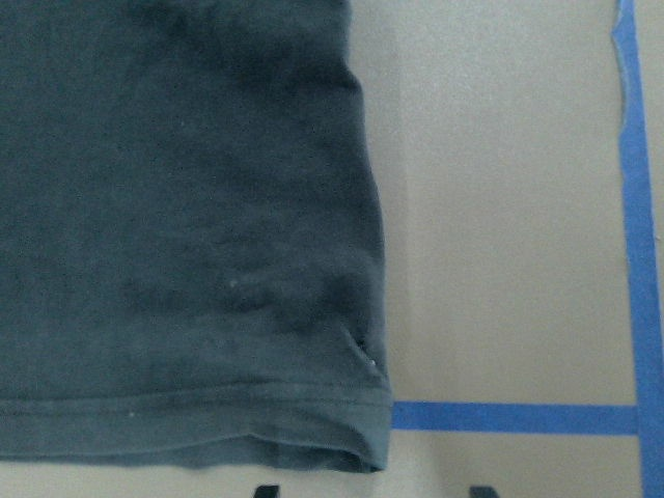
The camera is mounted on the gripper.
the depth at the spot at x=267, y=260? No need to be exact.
Around 181 mm.
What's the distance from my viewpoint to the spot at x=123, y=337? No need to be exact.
Around 182 mm.
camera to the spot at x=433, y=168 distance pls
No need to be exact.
Around 183 mm.
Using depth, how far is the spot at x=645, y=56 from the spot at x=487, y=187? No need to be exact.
Around 79 mm.
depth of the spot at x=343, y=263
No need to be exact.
Around 175 mm.
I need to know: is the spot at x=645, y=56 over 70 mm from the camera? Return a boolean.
True
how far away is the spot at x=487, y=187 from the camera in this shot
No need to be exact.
Around 180 mm.
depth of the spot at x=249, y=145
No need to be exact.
Around 189 mm.
